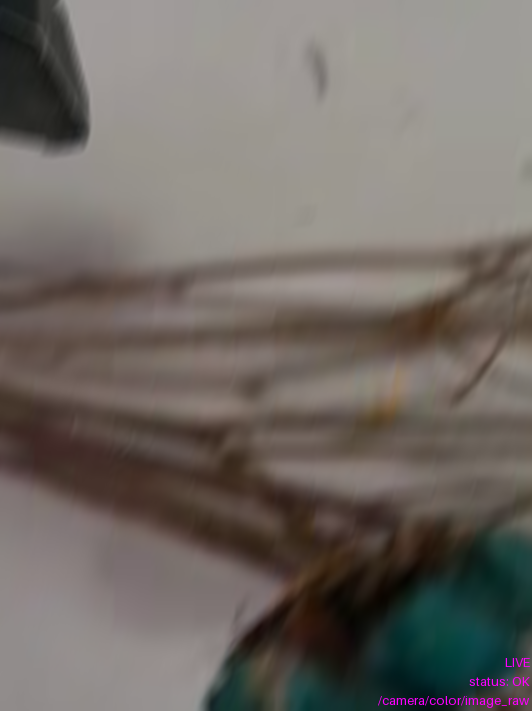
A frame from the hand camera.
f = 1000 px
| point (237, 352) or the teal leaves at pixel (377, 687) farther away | point (237, 352) |
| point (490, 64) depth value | 0.146 m |
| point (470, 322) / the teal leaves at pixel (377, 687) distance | 0.056 m |
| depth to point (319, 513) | 0.141 m |
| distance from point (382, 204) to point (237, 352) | 0.030 m |
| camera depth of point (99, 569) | 0.134 m |
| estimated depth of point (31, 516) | 0.132 m |
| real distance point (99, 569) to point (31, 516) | 0.012 m |
